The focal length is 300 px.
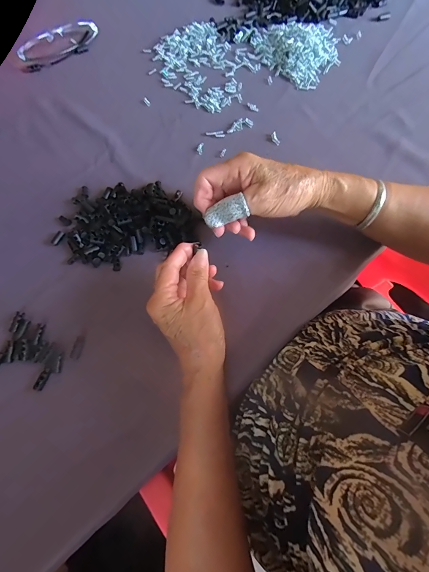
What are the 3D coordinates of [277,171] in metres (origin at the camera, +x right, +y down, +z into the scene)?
(0.061, -0.111, 0.293)

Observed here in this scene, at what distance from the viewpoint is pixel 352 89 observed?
458 millimetres

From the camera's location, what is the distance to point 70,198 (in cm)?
40.4

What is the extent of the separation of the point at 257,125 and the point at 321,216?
183 mm

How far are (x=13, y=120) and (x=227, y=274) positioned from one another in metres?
0.41

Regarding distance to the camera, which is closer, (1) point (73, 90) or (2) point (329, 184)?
(2) point (329, 184)

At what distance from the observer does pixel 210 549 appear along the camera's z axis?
0.761ft

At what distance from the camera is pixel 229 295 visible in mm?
367

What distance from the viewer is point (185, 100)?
46.1cm

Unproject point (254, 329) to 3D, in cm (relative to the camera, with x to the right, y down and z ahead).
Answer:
(4.8, 5.2, 36.2)

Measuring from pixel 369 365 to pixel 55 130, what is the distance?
1.687 ft

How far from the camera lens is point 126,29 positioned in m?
0.52

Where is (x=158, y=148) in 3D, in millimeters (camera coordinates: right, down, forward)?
(-80, -195, 430)

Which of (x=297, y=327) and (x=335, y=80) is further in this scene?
(x=335, y=80)

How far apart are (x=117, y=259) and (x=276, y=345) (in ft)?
0.72

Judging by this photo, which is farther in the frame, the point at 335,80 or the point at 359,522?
the point at 335,80

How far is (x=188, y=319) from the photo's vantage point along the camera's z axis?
27.6 centimetres

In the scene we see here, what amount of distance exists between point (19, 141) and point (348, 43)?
21.31 inches

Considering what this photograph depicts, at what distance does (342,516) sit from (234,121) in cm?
46.6

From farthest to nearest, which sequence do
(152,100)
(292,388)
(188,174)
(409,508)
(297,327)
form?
(152,100), (188,174), (297,327), (292,388), (409,508)

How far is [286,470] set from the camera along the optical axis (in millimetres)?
274

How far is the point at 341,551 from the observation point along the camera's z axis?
17.5 cm

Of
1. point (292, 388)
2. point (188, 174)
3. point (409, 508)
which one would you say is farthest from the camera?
point (188, 174)
